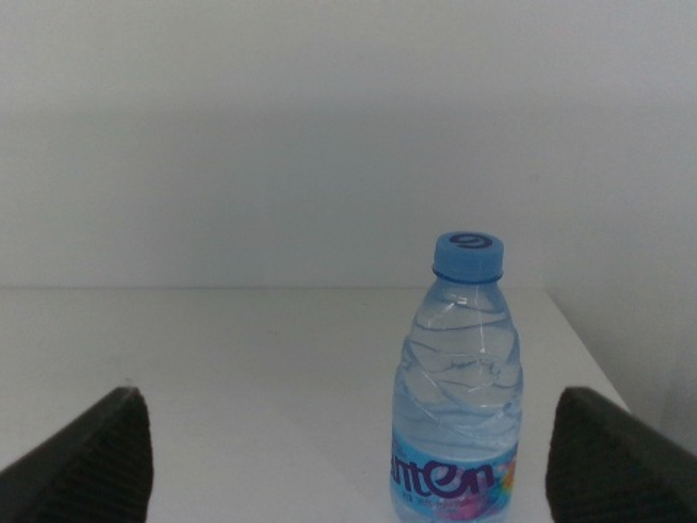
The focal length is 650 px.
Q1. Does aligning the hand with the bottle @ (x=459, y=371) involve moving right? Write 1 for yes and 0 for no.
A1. 1

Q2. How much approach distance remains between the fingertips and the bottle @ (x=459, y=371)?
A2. Close to 16.8 centimeters.

